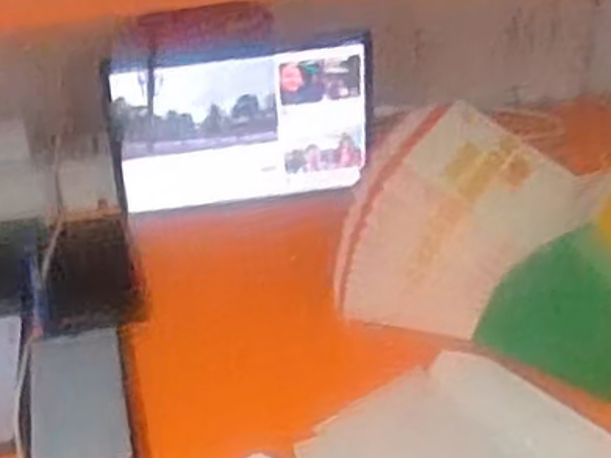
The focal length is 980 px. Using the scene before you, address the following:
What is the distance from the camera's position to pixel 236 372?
2.729 ft

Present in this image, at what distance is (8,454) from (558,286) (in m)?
0.389

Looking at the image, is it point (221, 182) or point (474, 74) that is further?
point (474, 74)

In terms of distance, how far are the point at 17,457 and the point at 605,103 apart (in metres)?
0.817

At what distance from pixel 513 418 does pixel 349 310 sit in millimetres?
156

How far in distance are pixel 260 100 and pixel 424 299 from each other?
27.1 centimetres

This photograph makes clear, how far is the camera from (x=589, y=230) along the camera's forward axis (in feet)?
2.076

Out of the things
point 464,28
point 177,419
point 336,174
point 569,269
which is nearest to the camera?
point 569,269

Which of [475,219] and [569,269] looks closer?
[569,269]

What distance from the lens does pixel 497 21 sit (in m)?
1.105

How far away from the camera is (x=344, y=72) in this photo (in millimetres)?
896

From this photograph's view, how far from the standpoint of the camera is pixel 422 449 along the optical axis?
665 millimetres

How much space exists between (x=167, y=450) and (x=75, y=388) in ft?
0.414

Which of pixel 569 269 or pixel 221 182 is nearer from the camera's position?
pixel 569 269

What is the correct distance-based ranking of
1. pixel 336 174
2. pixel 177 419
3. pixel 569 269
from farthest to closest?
pixel 336 174 > pixel 177 419 > pixel 569 269

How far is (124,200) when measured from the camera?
3.060 ft

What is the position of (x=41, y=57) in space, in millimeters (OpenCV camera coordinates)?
(-251, -163, 922)

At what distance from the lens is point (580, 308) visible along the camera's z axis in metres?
0.654

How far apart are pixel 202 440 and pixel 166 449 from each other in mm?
31

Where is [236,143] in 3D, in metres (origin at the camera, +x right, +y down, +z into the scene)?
(-0.065, -0.080, 0.917)

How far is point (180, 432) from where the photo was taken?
80.9cm

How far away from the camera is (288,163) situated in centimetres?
94.4

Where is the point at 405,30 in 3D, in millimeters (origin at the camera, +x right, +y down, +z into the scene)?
(104, -209, 1067)
